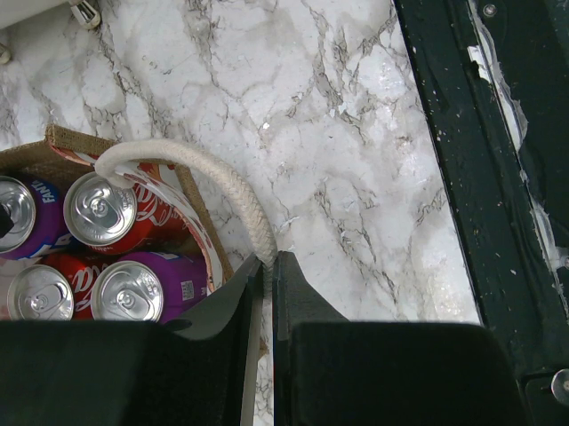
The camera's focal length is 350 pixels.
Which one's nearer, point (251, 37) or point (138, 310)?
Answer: point (138, 310)
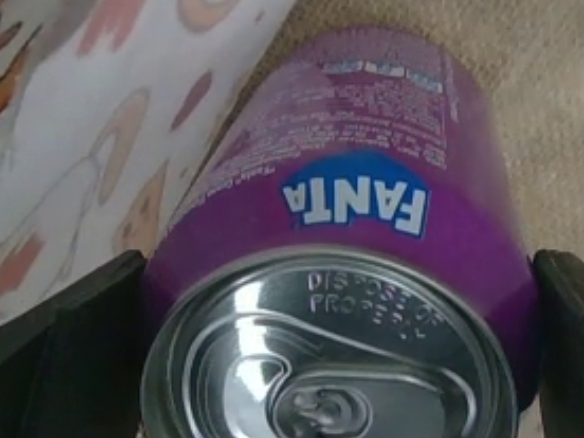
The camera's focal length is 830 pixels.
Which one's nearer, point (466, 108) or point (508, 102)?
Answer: point (466, 108)
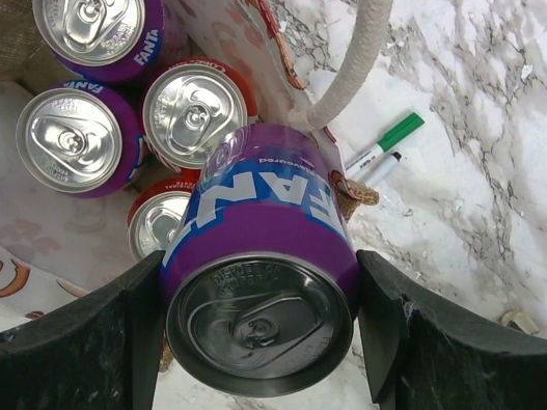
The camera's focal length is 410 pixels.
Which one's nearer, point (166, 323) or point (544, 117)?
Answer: point (166, 323)
